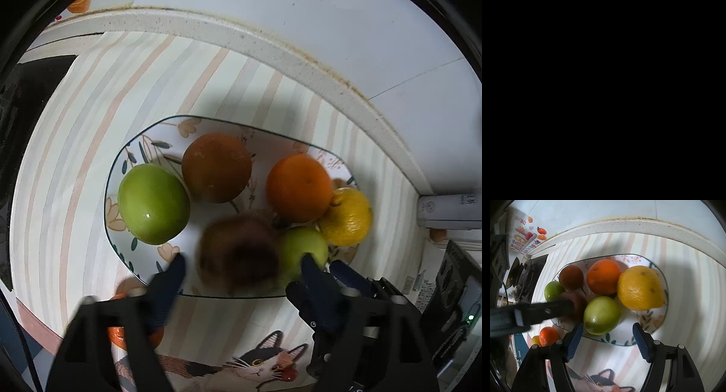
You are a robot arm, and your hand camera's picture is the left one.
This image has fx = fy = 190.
### Range to the dark orange fruit at (217, 167) (inches)? Format: JSON
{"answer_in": 4.9}

### Depth of the yellow lemon at (347, 217) from the viewer (inches)? Format: JSON
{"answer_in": 6.0}

### Can I get the width of the dark orange fruit at (217, 167) (inches)? Format: JSON
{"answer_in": 2.1}

### For the flowered plate at (142, 144) and the blurred dark brown fruit at (238, 255), whose distance to the camera is larger? Format: JSON
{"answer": "flowered plate"}

